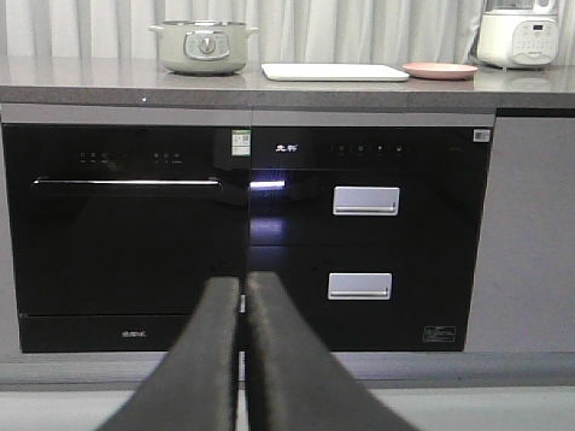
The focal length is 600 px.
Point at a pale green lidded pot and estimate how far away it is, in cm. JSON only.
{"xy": [205, 48], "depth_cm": 155.2}
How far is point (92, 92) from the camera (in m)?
1.392
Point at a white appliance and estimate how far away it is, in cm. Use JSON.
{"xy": [517, 22], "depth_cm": 177.6}
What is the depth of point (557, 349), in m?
1.649
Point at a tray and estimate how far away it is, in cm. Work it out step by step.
Pixel: (335, 74)
Edge pixels: (263, 72), (409, 73)
Apparent size = √((409 - 263)² + (73 - 72)²) = 146 px
Physical size ≈ 39.0 cm
Distance from the camera = focal length · physical size / apparent size = 600 · 39.0 / 146 = 160.3 cm
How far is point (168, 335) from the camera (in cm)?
158.5
